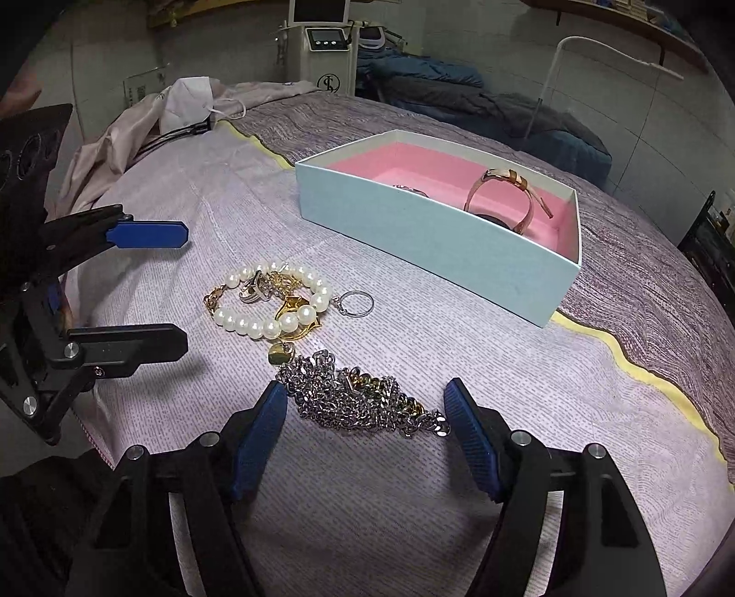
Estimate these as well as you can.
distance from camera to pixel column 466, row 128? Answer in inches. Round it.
34in
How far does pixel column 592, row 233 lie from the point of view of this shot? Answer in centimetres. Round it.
22cm
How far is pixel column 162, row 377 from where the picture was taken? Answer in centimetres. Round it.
12cm
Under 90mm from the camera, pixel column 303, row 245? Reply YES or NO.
NO
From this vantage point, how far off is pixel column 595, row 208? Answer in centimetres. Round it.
26cm
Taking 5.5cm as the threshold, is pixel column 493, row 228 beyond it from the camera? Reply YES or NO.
YES
